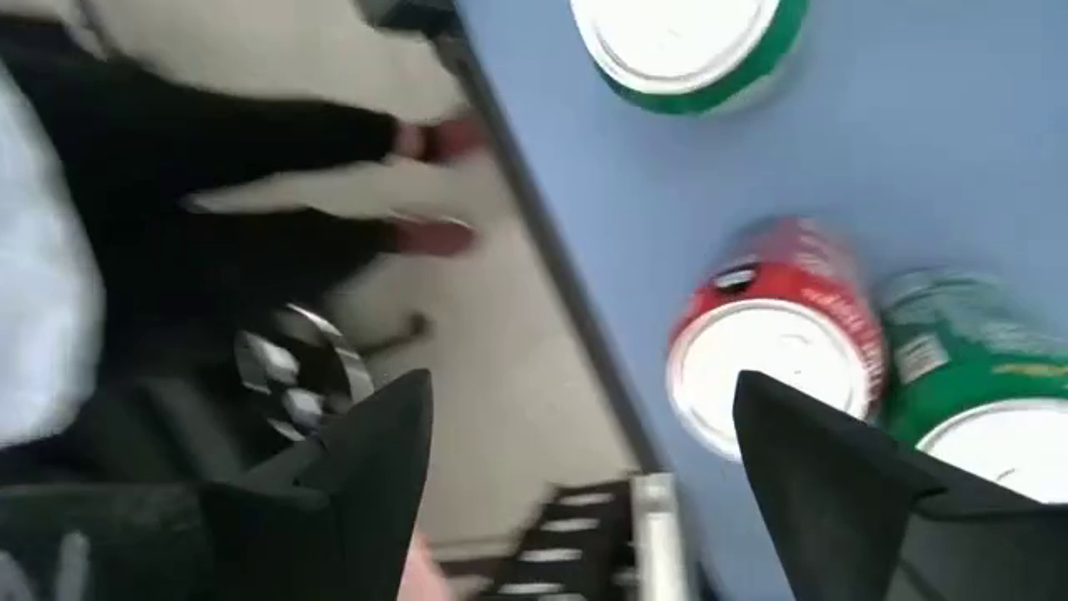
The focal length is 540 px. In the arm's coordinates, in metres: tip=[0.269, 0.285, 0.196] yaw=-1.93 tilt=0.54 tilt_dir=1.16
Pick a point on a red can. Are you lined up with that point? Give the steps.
Red can: at (780, 319)
Going straight down, the gripper lands at: (682, 309)
Offset right in the image ≈ 0.026 m
Offset up in the image ≈ 0.002 m
Image right, in the arm's axes = (cos(yaw), sin(yaw)) = (cos(-1.93), sin(-1.93)) = (-0.352, -0.936)
Image up, in the arm's axes = (-sin(yaw), cos(yaw)) = (0.936, -0.352)
Move = offset right × image right + offset up × image up = 0.026 × (-0.352, -0.936) + 0.002 × (0.936, -0.352) = (-0.007, -0.025) m
Target = tip + move = (0.269, 0.285) + (-0.007, -0.025) = (0.262, 0.260) m
Length of the move = √((-0.007)² + (-0.025)²) = 0.026 m
Lined up (within 0.02 m)? 0.026 ≥ 0.02, so no
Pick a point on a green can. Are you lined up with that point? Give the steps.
Green can: at (688, 55)
Going straight down, the gripper lands at: (682, 309)
Offset right in the image ≈ -0.002 m
Offset up in the image ≈ 0.067 m
Image right, in the arm's axes = (cos(yaw), sin(yaw)) = (cos(-1.93), sin(-1.93)) = (-0.352, -0.936)
Image up, in the arm's axes = (-sin(yaw), cos(yaw)) = (0.936, -0.352)
Move = offset right × image right + offset up × image up = -0.002 × (-0.352, -0.936) + 0.067 × (0.936, -0.352) = (0.063, -0.022) m
Target = tip + move = (0.269, 0.285) + (0.063, -0.022) = (0.332, 0.263) m
Length of the move = √(0.063² + (-0.022)²) = 0.067 m
Lined up (within 0.02 m)? 0.067 ≥ 0.02, so no
